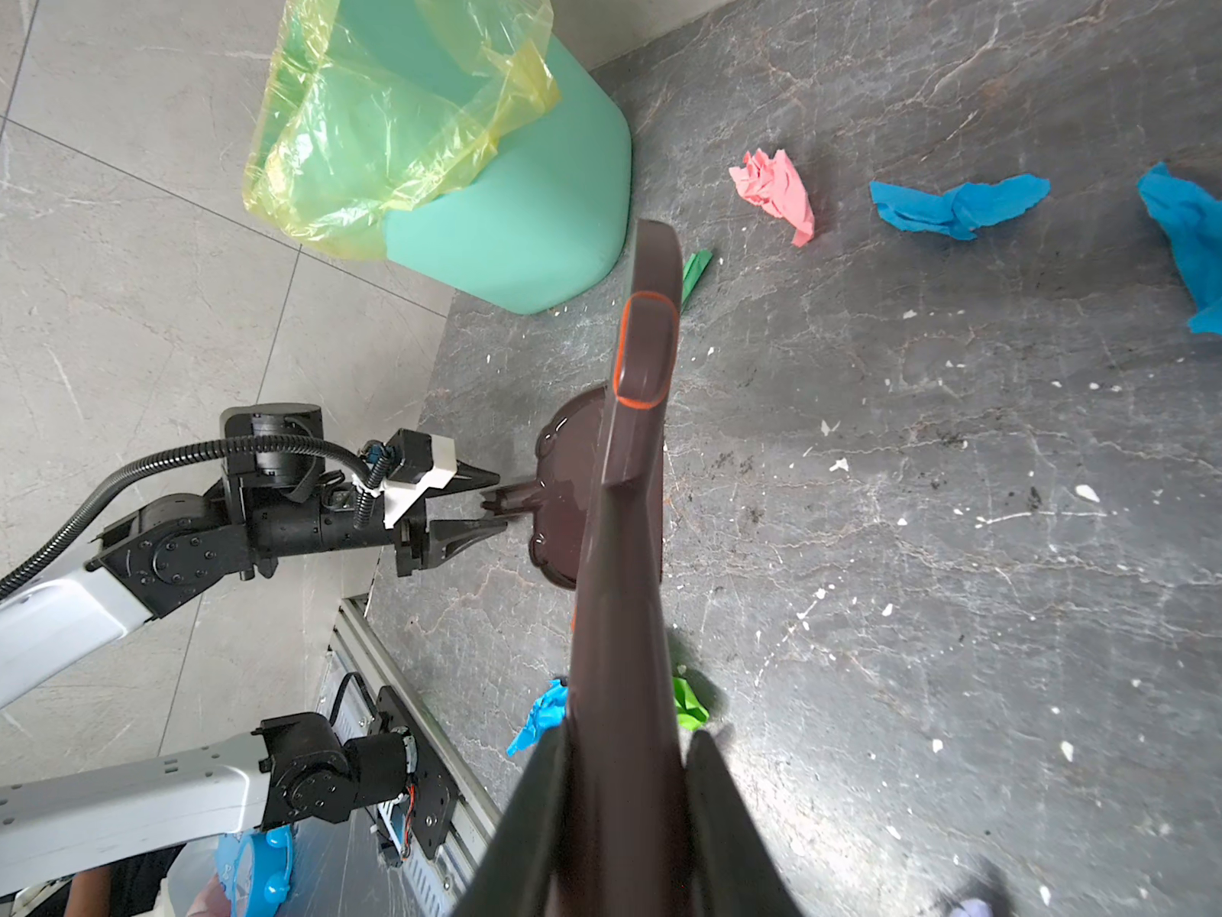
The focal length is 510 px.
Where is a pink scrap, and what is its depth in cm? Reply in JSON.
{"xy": [767, 183], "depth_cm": 37.5}
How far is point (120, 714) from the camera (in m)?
0.65
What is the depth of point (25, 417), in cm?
54.6
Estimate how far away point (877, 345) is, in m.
0.31
